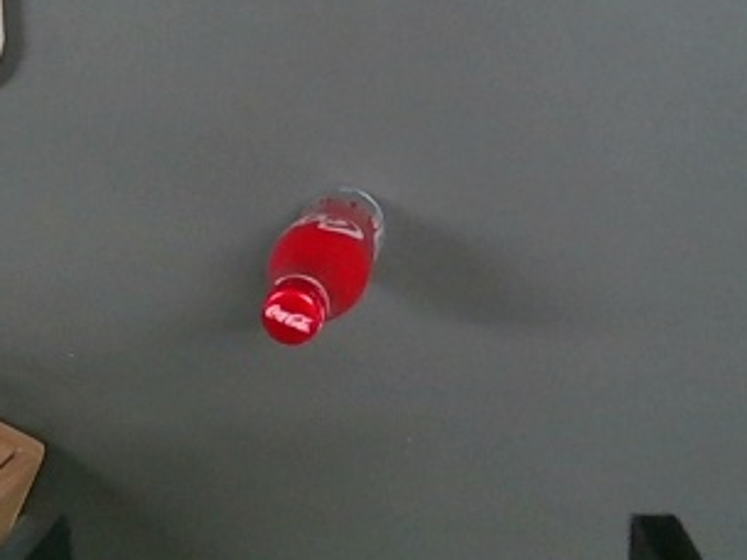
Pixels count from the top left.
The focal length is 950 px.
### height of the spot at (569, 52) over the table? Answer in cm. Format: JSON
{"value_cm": 0.0}

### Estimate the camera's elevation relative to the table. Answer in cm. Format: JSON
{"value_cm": 58.9}

